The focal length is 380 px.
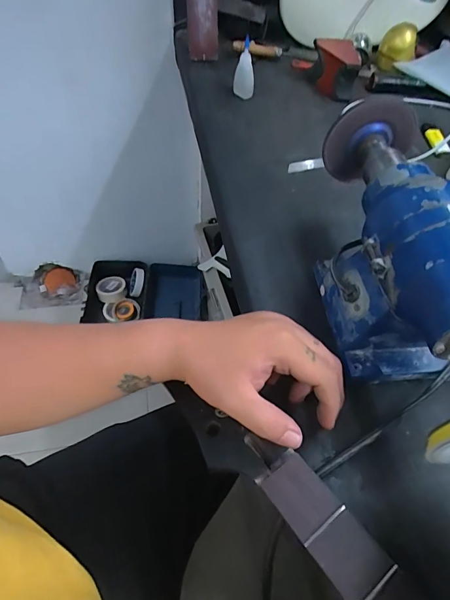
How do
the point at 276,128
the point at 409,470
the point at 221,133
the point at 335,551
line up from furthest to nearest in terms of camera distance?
the point at 221,133
the point at 276,128
the point at 409,470
the point at 335,551

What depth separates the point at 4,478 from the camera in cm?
47.7

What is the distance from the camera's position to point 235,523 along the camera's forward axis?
903mm

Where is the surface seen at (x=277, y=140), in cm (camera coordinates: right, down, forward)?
(8.0, -24.3, 58.0)

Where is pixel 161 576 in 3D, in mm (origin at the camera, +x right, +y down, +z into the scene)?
(-77, 335, 463)

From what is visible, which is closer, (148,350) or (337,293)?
(148,350)

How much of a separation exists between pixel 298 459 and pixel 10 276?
1.297 m

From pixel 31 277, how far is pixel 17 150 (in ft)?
1.440

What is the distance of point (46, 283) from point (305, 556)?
1.135 m

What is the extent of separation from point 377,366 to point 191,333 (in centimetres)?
17.0

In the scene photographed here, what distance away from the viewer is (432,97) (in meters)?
0.651

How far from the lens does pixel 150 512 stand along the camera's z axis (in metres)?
0.499

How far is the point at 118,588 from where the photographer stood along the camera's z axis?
1.472 feet

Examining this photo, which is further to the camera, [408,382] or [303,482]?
[408,382]

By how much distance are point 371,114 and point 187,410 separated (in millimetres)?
346

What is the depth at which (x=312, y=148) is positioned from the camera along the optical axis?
1.791ft

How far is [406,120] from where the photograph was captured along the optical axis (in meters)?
0.399

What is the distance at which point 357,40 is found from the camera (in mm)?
685

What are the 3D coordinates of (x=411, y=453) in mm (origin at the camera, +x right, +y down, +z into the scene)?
(155, 127, 317)

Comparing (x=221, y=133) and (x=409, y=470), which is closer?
(x=409, y=470)

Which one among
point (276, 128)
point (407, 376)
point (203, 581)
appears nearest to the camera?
point (407, 376)

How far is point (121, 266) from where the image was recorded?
1.284m

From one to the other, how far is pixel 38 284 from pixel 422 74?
125.6 cm
